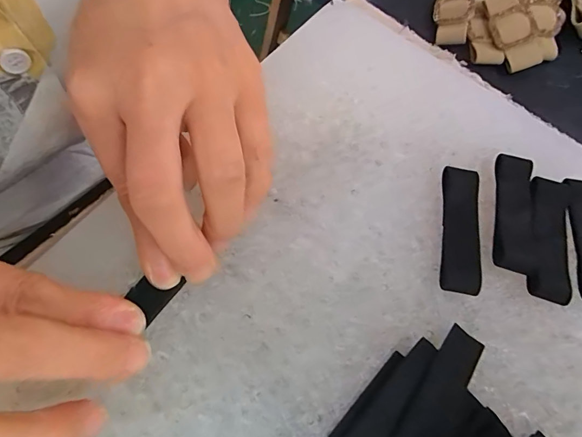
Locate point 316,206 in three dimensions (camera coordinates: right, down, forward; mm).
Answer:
(12, -6, 179)

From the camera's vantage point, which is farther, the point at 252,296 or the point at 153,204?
the point at 252,296

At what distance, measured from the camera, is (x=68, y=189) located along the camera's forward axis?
0.27m

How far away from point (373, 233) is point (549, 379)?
0.299 ft

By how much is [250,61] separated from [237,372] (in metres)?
0.13

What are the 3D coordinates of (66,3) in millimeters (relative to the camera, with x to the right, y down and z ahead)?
(-106, -101, 174)

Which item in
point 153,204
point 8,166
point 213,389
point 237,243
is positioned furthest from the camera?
point 8,166

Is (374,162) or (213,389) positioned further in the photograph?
(374,162)

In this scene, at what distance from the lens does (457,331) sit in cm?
15.7

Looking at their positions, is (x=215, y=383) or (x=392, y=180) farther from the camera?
(x=392, y=180)

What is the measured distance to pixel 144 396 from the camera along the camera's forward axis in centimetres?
14.8

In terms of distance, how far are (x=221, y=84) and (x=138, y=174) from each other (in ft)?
0.15

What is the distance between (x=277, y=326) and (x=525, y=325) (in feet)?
0.35

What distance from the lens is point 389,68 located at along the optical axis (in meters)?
0.21

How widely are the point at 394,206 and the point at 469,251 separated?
1.49 inches

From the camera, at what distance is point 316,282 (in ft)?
0.55

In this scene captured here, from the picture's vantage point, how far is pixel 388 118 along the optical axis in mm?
199

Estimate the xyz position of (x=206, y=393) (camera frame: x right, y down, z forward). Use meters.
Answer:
(-0.033, 0.067, 0.150)

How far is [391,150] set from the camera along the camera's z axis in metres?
0.19

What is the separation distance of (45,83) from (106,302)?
12.3 cm

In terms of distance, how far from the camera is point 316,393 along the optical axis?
0.500 ft

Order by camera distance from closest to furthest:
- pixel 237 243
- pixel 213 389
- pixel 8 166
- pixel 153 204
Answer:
pixel 153 204, pixel 213 389, pixel 237 243, pixel 8 166

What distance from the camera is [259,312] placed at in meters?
0.16
